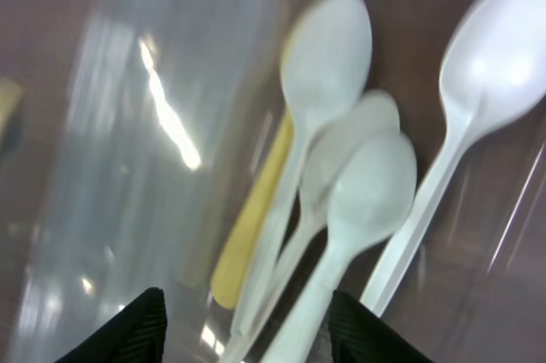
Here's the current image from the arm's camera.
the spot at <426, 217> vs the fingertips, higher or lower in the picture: higher
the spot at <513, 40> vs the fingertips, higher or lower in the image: higher
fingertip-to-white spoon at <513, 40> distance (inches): 5.4
